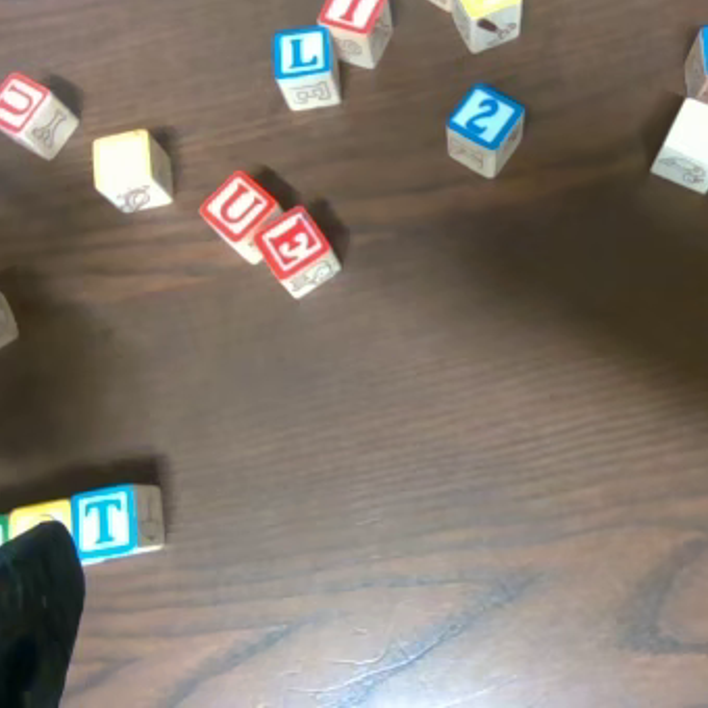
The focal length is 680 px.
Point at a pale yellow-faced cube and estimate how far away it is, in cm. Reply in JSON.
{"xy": [132, 163], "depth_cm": 35.1}
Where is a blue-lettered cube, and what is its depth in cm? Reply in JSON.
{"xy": [117, 511], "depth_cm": 30.5}
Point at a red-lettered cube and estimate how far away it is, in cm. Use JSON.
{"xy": [294, 246], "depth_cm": 33.0}
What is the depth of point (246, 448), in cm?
33.8
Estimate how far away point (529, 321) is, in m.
0.341
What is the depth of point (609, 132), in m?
0.364
